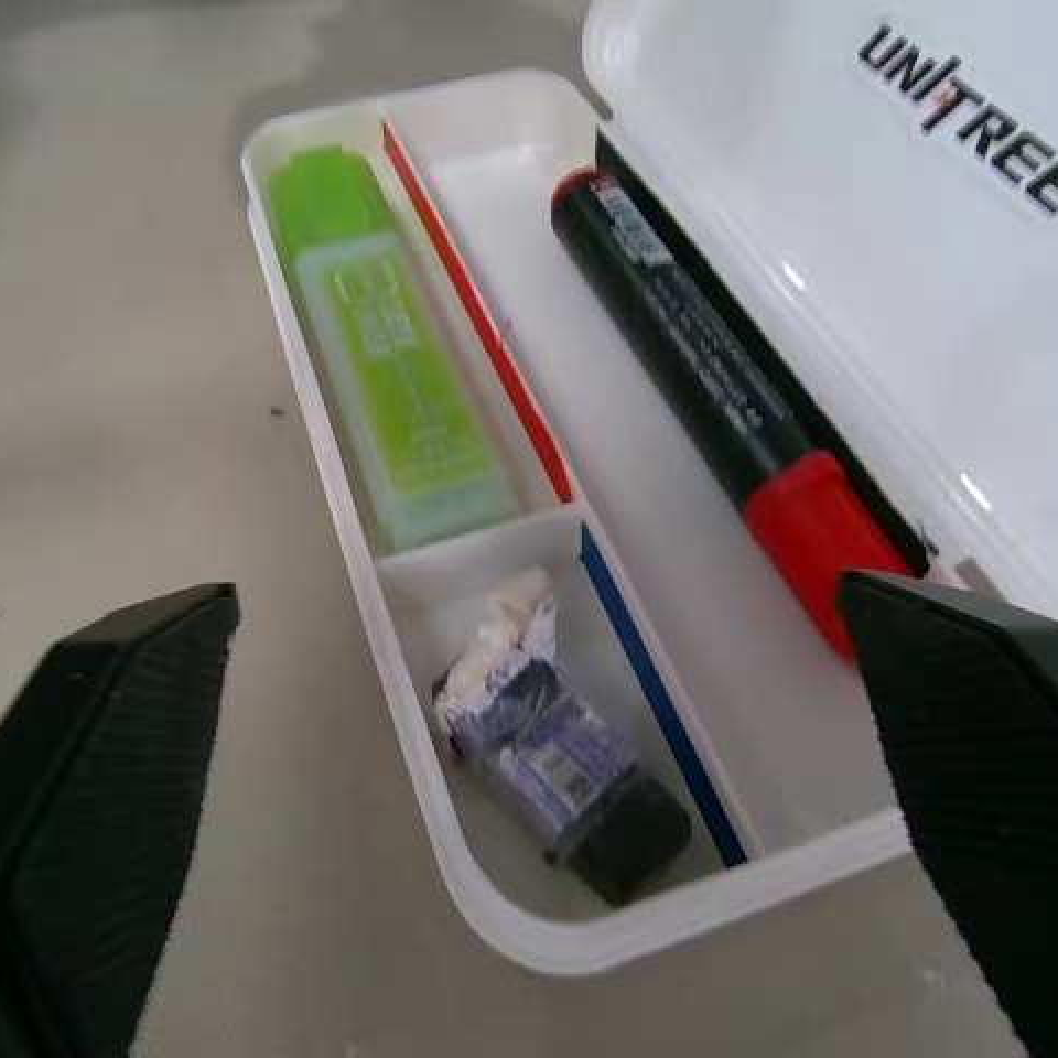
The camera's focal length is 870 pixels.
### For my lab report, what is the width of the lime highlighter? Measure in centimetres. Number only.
2.2

